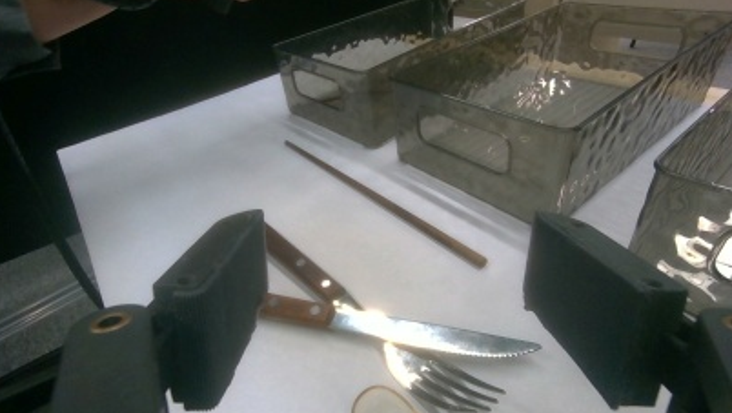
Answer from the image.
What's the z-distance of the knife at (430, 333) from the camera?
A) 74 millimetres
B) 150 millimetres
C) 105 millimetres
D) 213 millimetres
D
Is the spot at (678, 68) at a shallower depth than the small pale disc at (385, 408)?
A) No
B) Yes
A
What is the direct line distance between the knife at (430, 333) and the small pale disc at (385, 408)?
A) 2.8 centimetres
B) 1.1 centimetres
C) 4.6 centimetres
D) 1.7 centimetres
C
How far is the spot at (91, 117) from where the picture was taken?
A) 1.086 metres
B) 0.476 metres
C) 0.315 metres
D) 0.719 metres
A
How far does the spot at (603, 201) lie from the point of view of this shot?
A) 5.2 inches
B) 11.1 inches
B
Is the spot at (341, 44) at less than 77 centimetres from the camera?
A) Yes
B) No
A
